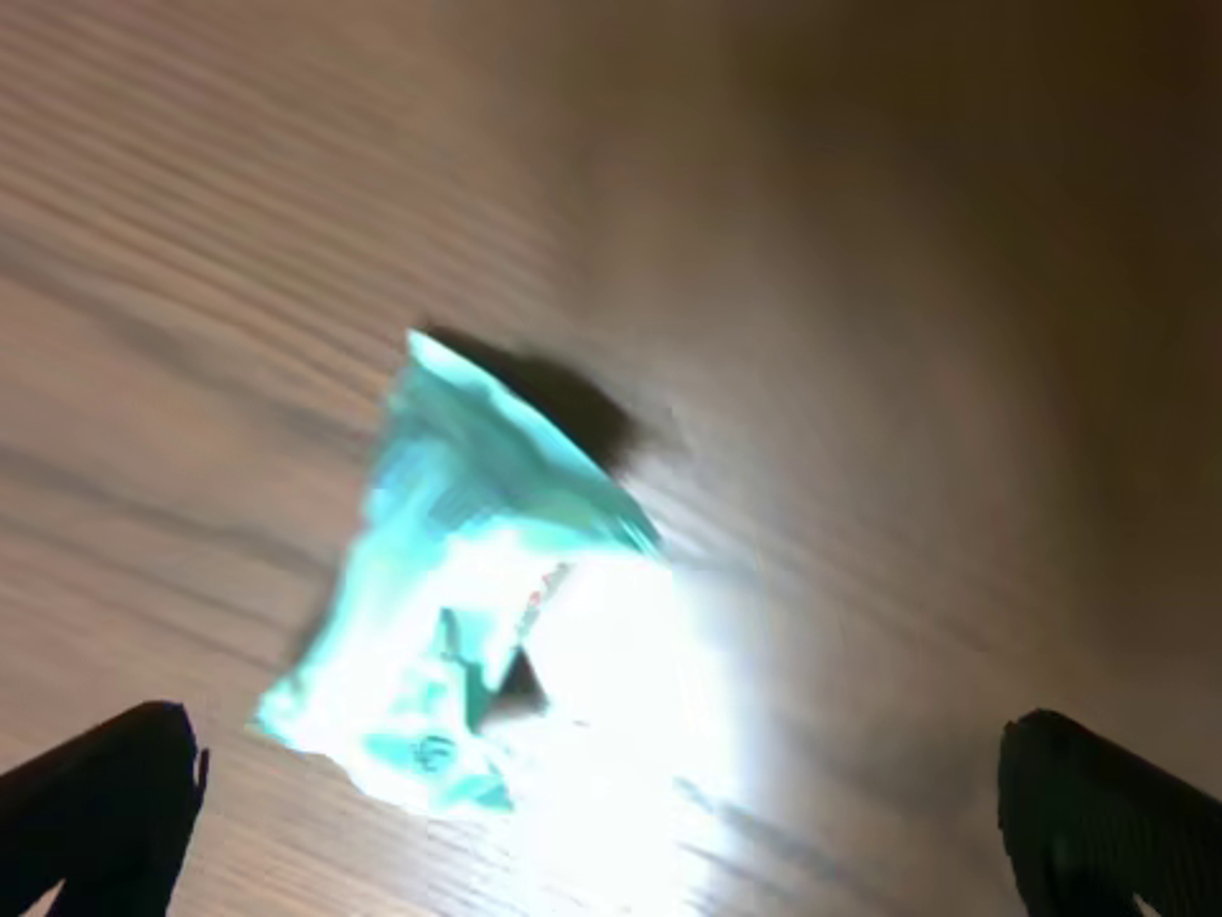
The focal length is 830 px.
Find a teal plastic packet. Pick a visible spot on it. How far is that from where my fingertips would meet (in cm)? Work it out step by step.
Where the fingertips would meet: at (588, 752), depth ~ 9.5 cm
Teal plastic packet: at (497, 508), depth ~ 18.9 cm
Ahead = object depth - fingertip depth = 18.9 - 9.5 = 9.4 cm
Right of the fingertips ~ -2.2 cm
Down from the fingertips ~ -2.3 cm
Straight-line distance = sqrt(ahead**2 + right**2 + down**2) = sqrt(9.4**2 + (-2.2)**2 + (-2.3)**2) = 9.9 cm
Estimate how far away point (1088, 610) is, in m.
0.224
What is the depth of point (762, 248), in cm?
21.4
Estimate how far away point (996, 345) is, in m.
0.213
